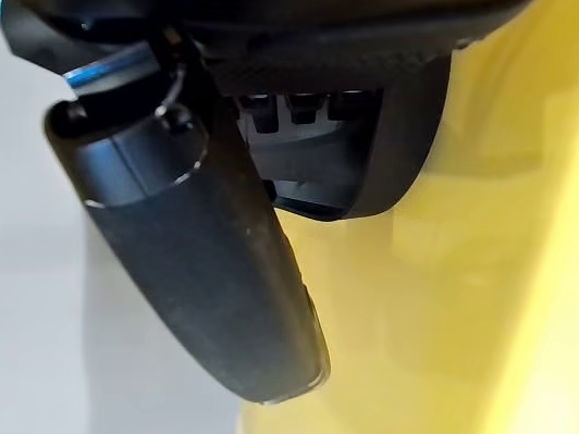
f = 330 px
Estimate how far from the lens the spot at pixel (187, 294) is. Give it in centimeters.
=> 6.6 cm or so.
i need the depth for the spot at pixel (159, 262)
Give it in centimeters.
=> Approximately 6.0 cm.
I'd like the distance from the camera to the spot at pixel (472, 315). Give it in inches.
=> Its depth is about 5.7 in.
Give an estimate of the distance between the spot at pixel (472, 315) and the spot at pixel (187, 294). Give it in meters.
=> The distance is about 0.131 m.
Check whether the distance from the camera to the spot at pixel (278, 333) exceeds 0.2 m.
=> No
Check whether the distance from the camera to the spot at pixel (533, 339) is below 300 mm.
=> Yes
